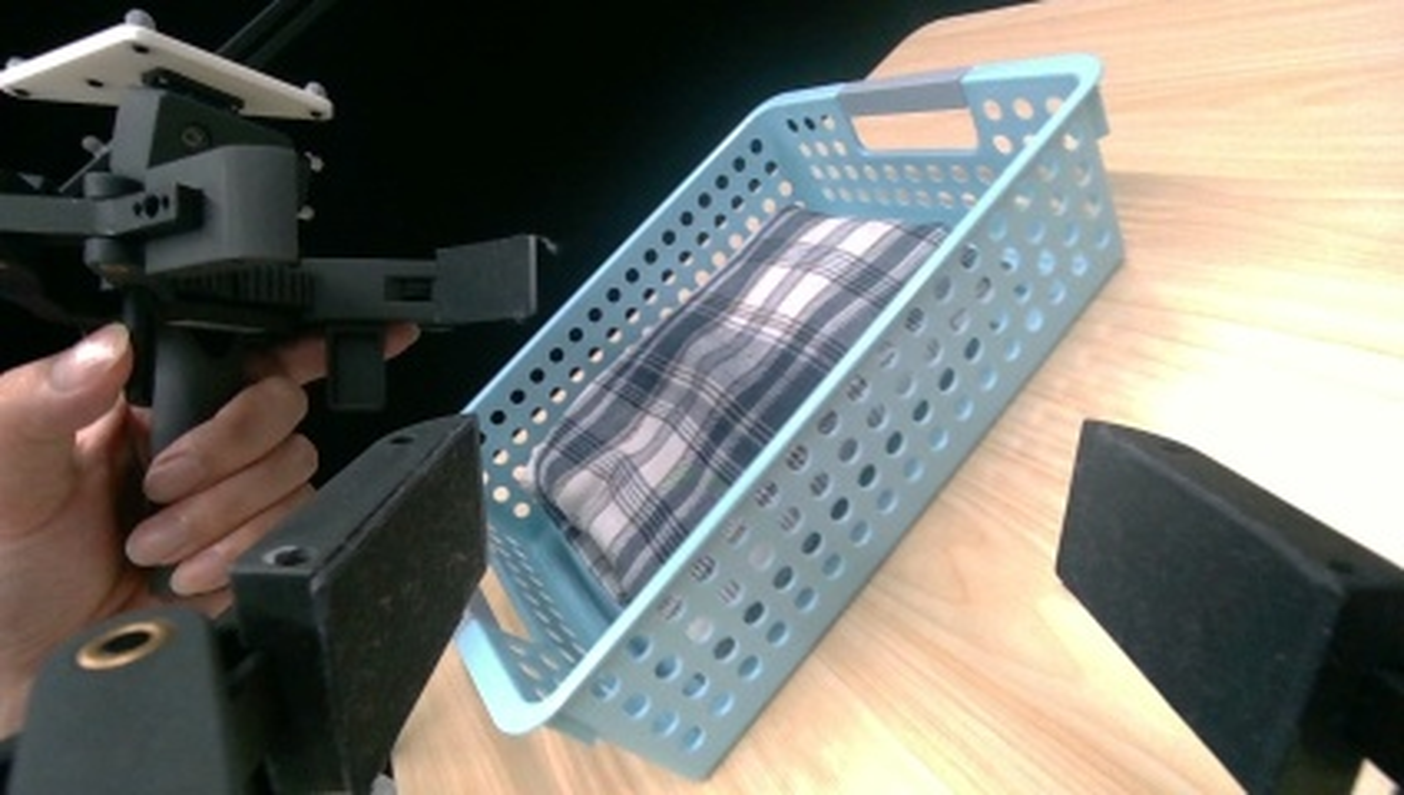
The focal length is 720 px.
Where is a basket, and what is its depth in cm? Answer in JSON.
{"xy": [650, 677], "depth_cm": 22.1}
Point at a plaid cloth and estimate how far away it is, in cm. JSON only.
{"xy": [673, 419], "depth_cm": 31.1}
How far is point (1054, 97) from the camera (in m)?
0.266
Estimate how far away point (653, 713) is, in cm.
22.7
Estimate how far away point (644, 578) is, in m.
0.276
